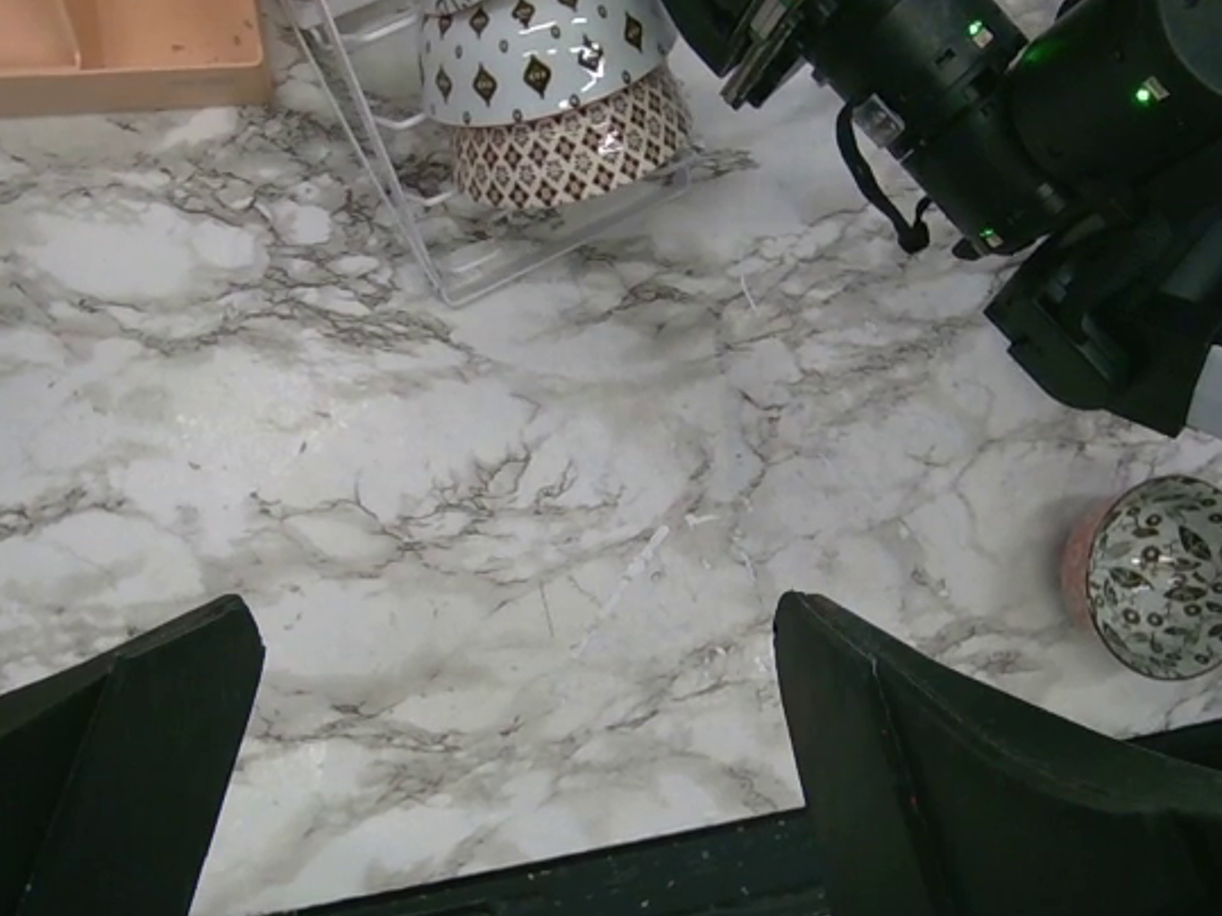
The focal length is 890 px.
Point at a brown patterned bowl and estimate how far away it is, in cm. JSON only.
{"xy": [579, 155], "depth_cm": 35.9}
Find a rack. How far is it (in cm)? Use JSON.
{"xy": [472, 250], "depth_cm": 48.5}
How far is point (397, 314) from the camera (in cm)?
47.7
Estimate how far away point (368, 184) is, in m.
0.475
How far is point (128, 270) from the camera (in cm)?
45.2
